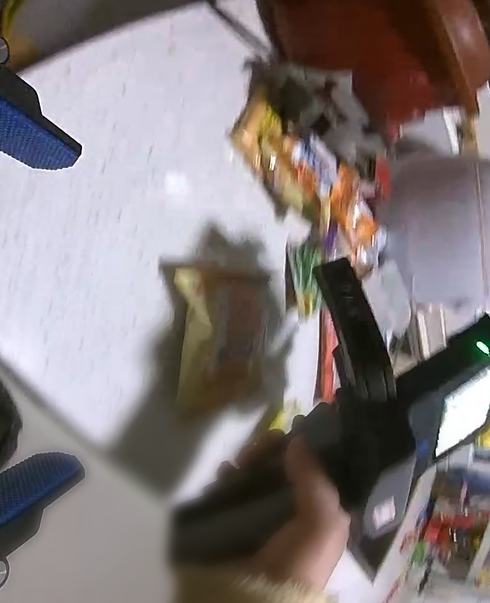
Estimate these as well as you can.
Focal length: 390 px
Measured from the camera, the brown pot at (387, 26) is 10.5 in away.
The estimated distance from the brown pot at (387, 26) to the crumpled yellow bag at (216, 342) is 12.3 in.
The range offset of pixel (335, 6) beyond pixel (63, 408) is 3.6 in.
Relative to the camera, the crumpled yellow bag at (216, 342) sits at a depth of 10.2 in.
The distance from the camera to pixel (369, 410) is 6.5 in.
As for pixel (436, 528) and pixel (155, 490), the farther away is pixel (436, 528).
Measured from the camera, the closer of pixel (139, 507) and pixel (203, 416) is pixel (203, 416).
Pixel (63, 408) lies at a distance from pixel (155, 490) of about 3.7 in.
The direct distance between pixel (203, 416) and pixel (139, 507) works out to 44.1 in.
